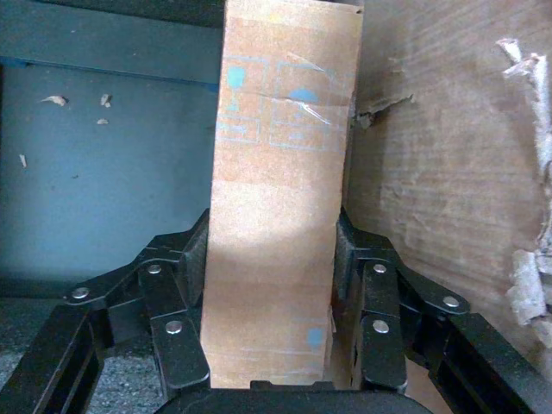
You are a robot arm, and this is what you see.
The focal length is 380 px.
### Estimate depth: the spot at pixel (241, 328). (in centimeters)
About 14.2 cm

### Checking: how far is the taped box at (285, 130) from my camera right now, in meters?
About 0.144 m

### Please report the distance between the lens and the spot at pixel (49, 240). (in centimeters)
About 28.9 cm

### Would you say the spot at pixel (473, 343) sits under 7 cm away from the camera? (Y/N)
N

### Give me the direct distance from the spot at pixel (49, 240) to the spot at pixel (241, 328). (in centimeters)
About 22.5 cm

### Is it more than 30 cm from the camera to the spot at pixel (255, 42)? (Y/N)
N

